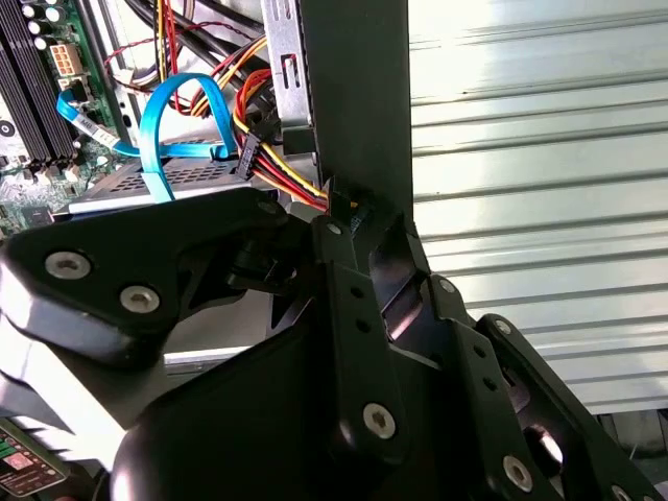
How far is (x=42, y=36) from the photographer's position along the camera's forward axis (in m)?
0.267

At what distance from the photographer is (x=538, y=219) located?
365 millimetres

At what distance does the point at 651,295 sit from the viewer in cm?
40.7

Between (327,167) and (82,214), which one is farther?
(82,214)

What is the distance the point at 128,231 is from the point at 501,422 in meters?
0.082

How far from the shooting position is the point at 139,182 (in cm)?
21.6

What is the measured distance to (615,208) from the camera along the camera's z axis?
0.361 m

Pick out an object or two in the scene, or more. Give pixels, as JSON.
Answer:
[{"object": "blue data cable", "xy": [152, 136]}]

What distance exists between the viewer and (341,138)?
15.3cm

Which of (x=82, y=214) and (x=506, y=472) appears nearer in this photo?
(x=506, y=472)

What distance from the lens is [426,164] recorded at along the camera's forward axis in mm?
340

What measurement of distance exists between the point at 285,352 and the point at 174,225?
37mm

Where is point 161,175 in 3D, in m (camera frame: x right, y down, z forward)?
(-0.068, -0.029, 0.163)

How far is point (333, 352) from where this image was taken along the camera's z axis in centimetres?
7.5

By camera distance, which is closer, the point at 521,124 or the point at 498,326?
the point at 498,326

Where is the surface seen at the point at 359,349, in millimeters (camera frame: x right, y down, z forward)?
(5, 19, 78)

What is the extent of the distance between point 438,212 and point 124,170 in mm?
247
